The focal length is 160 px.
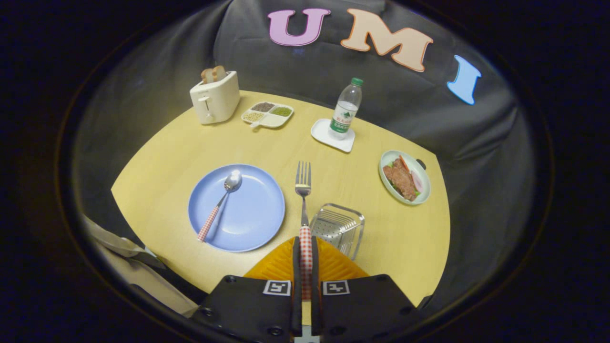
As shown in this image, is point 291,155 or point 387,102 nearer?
point 291,155

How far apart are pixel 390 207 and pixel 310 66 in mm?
647

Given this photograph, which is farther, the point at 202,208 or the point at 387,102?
the point at 387,102

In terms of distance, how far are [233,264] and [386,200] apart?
40.5 centimetres

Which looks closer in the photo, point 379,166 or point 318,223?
point 318,223

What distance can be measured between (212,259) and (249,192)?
19.1 centimetres

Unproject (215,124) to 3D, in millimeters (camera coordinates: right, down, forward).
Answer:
(-319, -211, 442)

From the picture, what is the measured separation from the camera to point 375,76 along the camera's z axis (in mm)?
423

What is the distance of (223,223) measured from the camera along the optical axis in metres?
0.277

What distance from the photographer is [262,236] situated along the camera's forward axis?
0.268m

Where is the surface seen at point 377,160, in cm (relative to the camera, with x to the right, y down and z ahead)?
(22.0, -6.1, 45.7)

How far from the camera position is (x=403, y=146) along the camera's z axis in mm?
538

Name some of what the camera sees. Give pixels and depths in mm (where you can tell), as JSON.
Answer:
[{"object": "wire cutlery holder", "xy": [339, 227]}, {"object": "fork", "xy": [303, 190]}, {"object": "white coaster", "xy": [324, 133], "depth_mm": 480}, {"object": "yellow table", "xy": [157, 162]}, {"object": "blue plate", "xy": [252, 214], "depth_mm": 301}]

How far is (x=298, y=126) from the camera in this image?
0.485 metres

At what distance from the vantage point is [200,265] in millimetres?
213

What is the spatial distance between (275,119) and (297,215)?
0.358m

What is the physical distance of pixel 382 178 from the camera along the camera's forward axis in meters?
0.397

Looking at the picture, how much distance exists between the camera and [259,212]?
0.306m
